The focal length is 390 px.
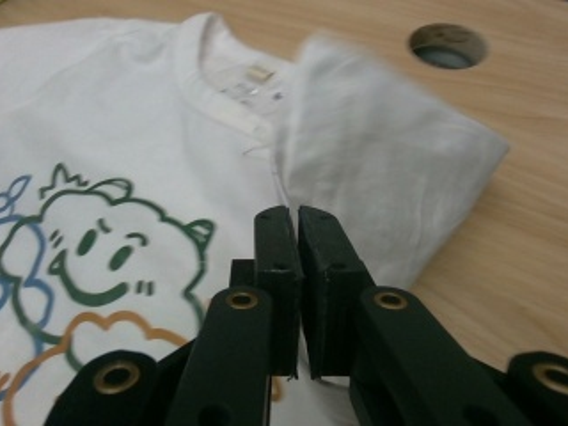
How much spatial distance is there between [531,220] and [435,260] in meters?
0.052

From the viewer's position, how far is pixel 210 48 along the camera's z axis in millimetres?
267

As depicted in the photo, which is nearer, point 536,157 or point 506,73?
point 536,157

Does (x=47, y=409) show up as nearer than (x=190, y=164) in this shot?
Yes

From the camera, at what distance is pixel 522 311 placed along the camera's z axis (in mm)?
165

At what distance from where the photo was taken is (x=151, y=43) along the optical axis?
0.273m

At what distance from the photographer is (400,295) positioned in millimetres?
72

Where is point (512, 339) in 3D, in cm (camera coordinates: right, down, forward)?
(9.0, 5.1, 15.9)

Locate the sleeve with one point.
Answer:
(378, 167)

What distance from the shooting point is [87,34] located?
0.927ft

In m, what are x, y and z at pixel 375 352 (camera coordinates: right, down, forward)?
(0.015, 0.023, 0.064)

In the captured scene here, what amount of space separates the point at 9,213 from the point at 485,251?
0.239 m

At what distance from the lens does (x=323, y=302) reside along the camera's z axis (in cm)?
7.5

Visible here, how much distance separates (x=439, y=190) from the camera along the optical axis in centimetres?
17.8

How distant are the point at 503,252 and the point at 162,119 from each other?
19.5 cm

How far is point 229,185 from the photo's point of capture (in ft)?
0.666

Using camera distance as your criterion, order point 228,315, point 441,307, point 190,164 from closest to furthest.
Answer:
point 228,315 < point 441,307 < point 190,164

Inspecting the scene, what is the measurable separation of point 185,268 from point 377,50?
190mm
